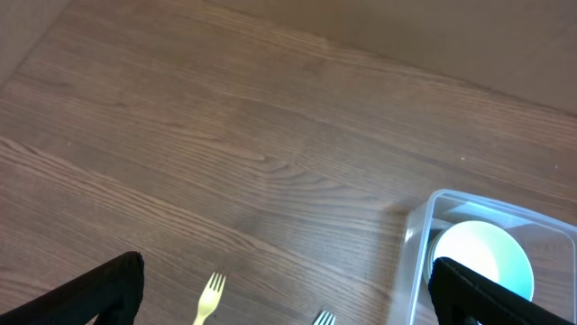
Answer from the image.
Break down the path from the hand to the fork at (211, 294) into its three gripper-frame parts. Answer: My fingers reach the fork at (211, 294) once I move 107 mm to the left, 264 mm down and 208 mm forward.
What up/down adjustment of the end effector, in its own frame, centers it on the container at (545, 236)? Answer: The up/down offset of the container at (545, 236) from the tool axis, in the gripper's own frame, is 168 mm down.
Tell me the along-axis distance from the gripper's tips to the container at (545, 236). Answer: The axial distance from the jaws to the container is 214 mm.
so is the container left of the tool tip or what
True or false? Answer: false
